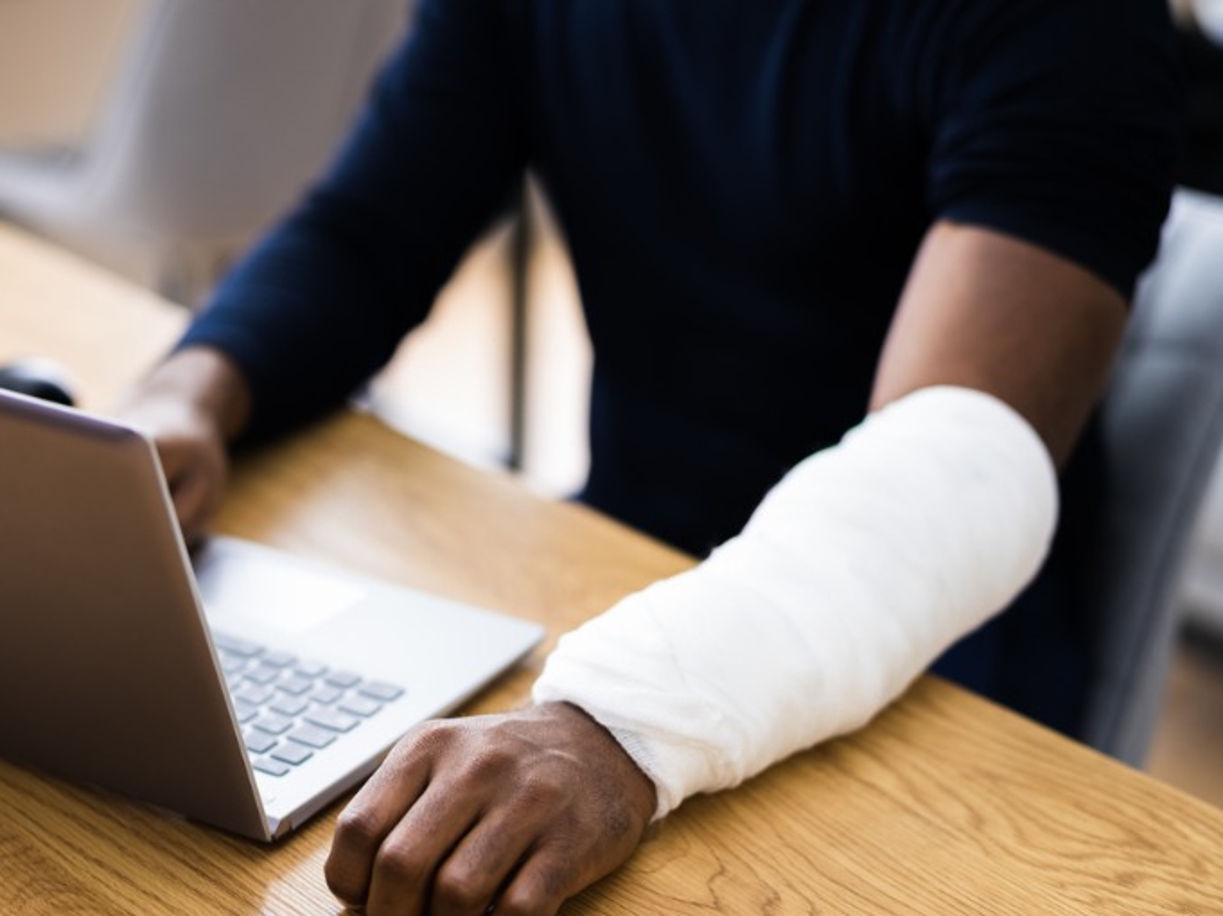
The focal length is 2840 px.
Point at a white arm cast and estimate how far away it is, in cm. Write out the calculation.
Location: (821, 595)
Endpoints: (616, 735), (1040, 444)
Apparent size = √((1040 - 616)² + (735 - 444)²) = 514 px
Actual size ≈ 26.8 cm
Distance from the camera = focal length × actual size / apparent size = 2840 × 26.8 / 514 = 148.1 cm
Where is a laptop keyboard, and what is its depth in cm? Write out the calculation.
Location: (295, 703)
Endpoints: (227, 687), (374, 717)
Apparent size = √((374 - 227)² + (717 - 687)²) = 150 px
Actual size ≈ 7.9 cm
Distance from the camera = focal length × actual size / apparent size = 2840 × 7.9 / 150 = 149.6 cm
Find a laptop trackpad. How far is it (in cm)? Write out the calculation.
Location: (270, 590)
Endpoints: (196, 573), (351, 607)
Apparent size = √((351 - 196)² + (607 - 573)²) = 159 px
Actual size ≈ 9.0 cm
Distance from the camera = focal length × actual size / apparent size = 2840 × 9.0 / 159 = 160.8 cm
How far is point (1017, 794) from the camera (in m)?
1.461
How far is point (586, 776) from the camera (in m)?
1.373
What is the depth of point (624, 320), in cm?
204.5
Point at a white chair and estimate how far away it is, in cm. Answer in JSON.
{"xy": [1170, 444], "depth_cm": 188.6}
